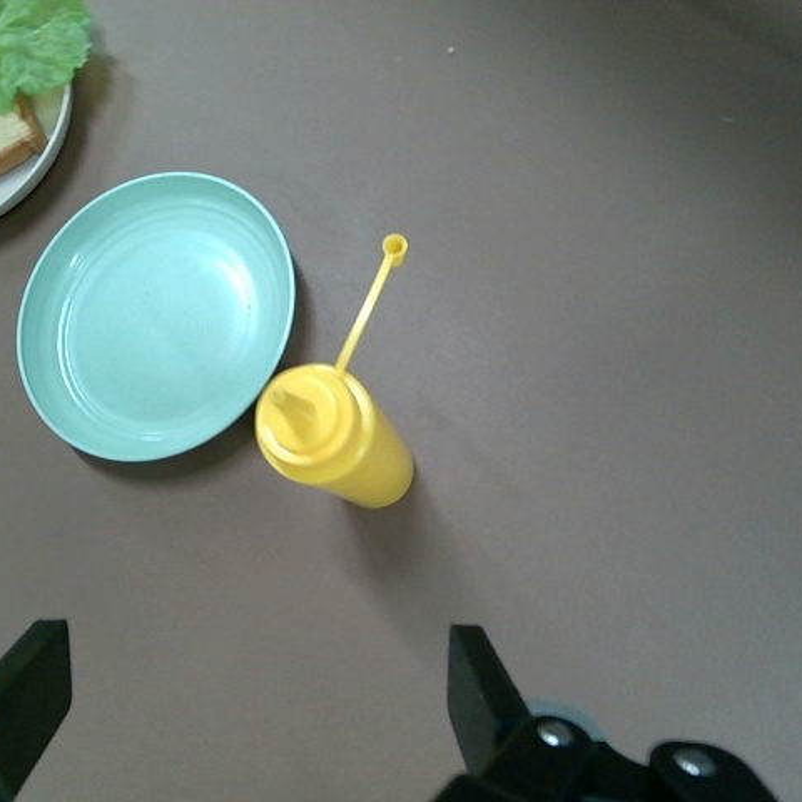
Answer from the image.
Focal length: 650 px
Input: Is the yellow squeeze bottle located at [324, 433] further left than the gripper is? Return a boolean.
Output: False
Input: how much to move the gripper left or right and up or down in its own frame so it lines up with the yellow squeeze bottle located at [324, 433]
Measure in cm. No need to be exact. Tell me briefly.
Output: You'd move 2 cm to the right and 4 cm up.
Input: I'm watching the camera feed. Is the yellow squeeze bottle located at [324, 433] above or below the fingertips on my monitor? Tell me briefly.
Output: In the photo, the yellow squeeze bottle located at [324, 433] is above the fingertips.
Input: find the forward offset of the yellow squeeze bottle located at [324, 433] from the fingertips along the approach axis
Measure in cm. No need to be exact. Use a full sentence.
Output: The yellow squeeze bottle located at [324, 433] lies ahead of the gripper tips, along the gripper axis, by 8 cm.
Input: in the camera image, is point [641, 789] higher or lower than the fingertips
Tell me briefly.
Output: In the camera image, point [641, 789] appears lower than the fingertips.
